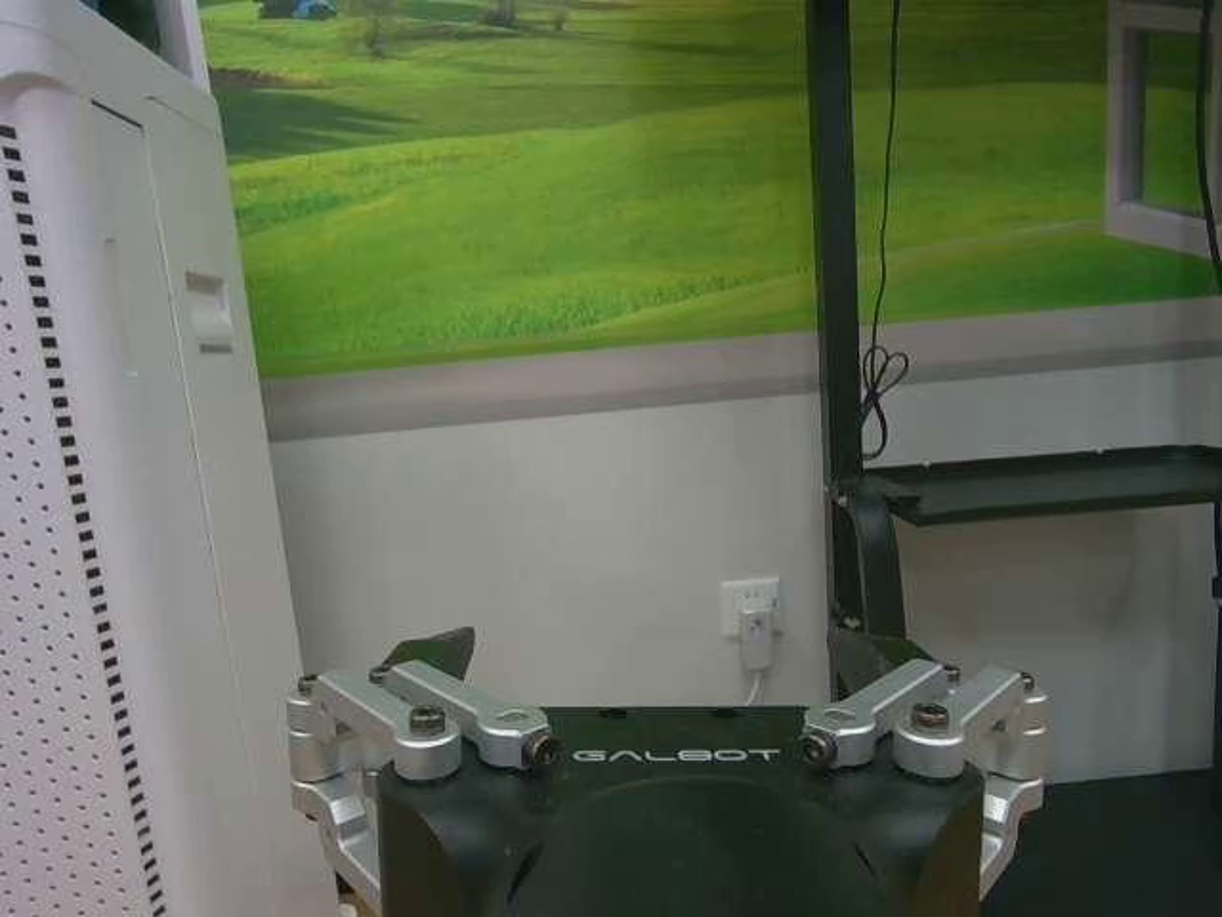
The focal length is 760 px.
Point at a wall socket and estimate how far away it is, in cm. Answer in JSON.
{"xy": [739, 593], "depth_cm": 106.8}
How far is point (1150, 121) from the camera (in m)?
0.991
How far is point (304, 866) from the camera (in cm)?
80.1
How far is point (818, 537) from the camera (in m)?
1.065
